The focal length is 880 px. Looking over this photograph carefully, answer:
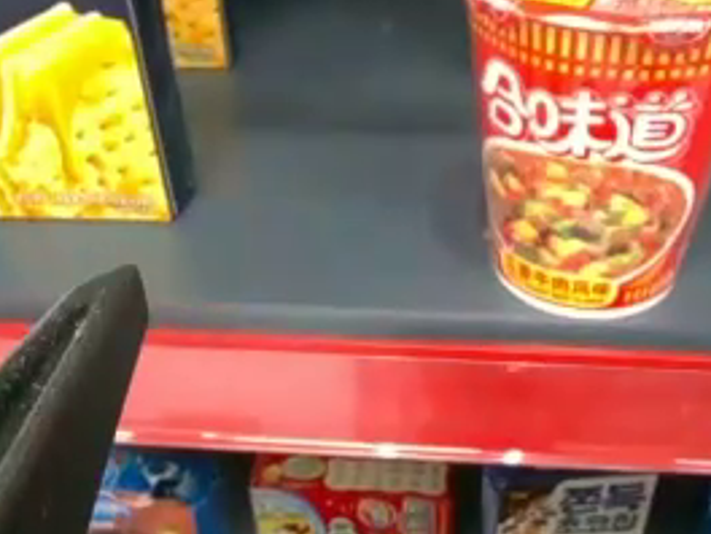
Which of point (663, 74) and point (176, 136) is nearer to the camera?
point (663, 74)

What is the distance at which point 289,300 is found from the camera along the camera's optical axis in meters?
0.296

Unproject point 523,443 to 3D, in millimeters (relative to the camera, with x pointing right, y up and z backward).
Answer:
(57, -59, -288)

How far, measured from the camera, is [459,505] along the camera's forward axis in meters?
0.673

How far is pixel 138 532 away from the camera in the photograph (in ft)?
2.032

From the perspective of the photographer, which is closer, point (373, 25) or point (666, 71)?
point (666, 71)

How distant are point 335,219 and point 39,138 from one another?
0.108 m

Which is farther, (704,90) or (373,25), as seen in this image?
(373,25)

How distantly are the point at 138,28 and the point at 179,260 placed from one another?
0.253ft

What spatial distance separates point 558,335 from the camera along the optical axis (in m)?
0.280

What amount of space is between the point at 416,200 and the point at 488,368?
88 millimetres

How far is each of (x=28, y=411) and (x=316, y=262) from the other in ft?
0.712

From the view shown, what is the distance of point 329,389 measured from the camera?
0.290 m

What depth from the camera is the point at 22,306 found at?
304 mm

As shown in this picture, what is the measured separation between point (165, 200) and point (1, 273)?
0.062 m

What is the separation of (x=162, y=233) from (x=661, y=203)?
17.6cm

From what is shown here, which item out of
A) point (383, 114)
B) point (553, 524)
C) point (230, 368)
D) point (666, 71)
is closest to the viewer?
point (666, 71)

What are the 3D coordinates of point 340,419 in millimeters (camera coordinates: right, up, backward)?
(-4, -51, -293)

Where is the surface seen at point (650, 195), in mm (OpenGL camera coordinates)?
(87, 21, -256)

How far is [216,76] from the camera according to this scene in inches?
17.18

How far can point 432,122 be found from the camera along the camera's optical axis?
0.397 metres

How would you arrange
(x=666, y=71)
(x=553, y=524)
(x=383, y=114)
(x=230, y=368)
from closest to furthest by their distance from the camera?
(x=666, y=71) < (x=230, y=368) < (x=383, y=114) < (x=553, y=524)

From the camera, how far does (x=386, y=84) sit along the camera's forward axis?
428 mm
